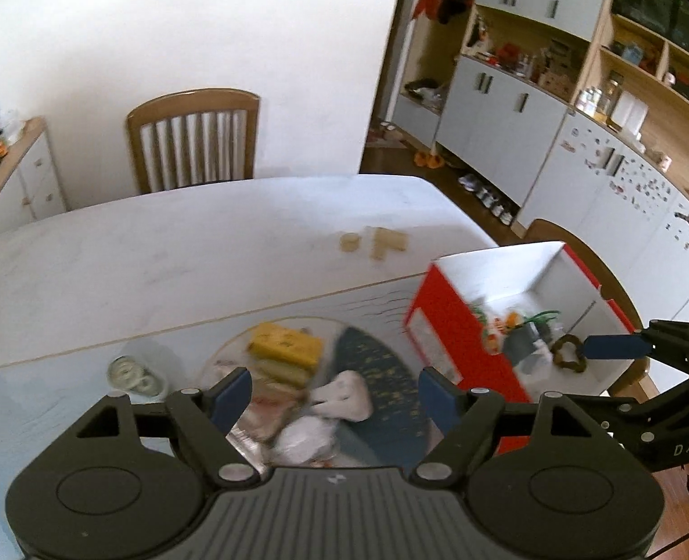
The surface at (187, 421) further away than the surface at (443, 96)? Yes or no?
no

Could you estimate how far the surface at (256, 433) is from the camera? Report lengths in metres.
0.263 meters

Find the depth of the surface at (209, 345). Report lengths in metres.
0.355 meters

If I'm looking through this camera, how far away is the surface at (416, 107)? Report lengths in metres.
2.708 meters

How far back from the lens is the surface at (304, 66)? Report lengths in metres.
1.079 meters

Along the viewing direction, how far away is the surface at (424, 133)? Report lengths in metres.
2.728 meters

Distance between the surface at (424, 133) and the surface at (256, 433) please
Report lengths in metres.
2.956 meters

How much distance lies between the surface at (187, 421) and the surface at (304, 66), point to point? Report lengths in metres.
1.313 meters

